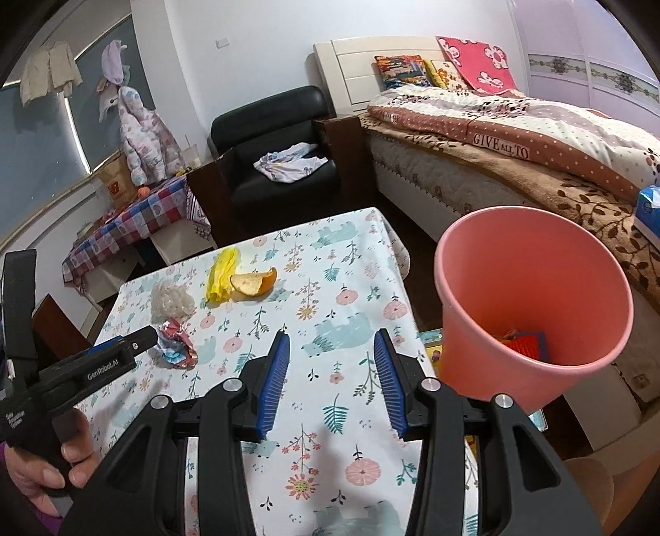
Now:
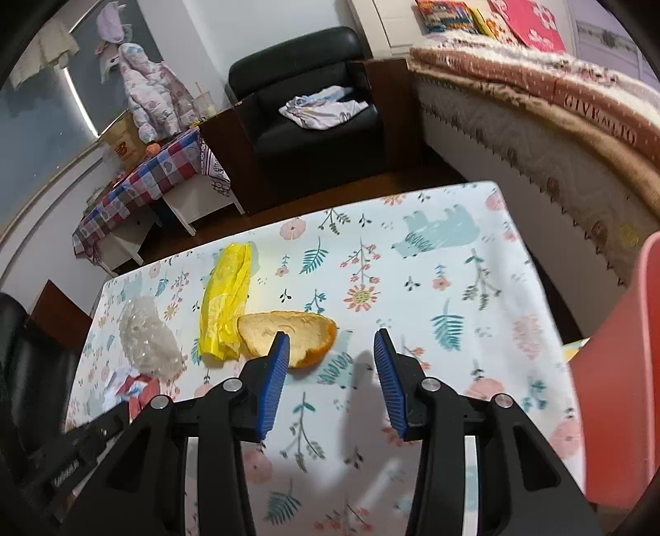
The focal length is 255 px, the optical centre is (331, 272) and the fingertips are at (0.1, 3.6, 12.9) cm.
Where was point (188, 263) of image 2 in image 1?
[196, 264]
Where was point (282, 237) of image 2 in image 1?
[254, 245]
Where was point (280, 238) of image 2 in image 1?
[253, 246]
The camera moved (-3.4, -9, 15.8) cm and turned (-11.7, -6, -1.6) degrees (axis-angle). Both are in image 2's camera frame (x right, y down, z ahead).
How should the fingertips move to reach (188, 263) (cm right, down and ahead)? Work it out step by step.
In image 1: (196, 264)
Lens distortion: large, but it has little effect on this depth
Corrected for the turn = (196, 264) rotated by (11.7, 6, 1.6) degrees = (226, 209)
Disparity in y = 209 - 263 = -54 px
Pixels from centre = 209 - 272 = -63 px
Depth = (focal length * move down - pixels from centre * move ahead) / disparity = (255 * (-9) - (-63) * 15.8) / (-54) = (-2295 - (-995.4)) / (-54) = -1299.6 / (-54) = 24.1 cm
Right of the camera ~ -15.2 cm
Down from the camera ~ -0.9 cm
Offset = (right, down, depth) - fingertips = (-15.2, -0.9, 24.1) - (0.1, 3.6, 12.9) = (-15.3, -4.5, 11.2) cm
Between the fingers? no
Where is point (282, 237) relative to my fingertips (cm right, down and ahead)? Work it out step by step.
In image 1: (254, 245)
Lens distortion: small
Corrected for the turn = (254, 245) rotated by (11.7, 6, 1.6) degrees = (281, 190)
Disparity in y = 190 - 237 = -47 px
Pixels from centre = 190 - 272 = -82 px
Depth = (focal length * move down - pixels from centre * move ahead) / disparity = (255 * (-9) - (-82) * 15.8) / (-47) = (-2295 - (-1295.6)) / (-47) = -999.4 / (-47) = 21.3 cm
Right of the camera = (x - centre x) * depth / focal length = (282 - 331) * 21.3 / 255 = -4.1 cm
Down from the camera = (y - centre y) * depth / focal length = (237 - 272) * 21.3 / 255 = -2.9 cm
Offset = (right, down, depth) - fingertips = (-4.1, -2.9, 21.3) - (0.1, 3.6, 12.9) = (-4.2, -6.5, 8.4) cm
Between the fingers? no
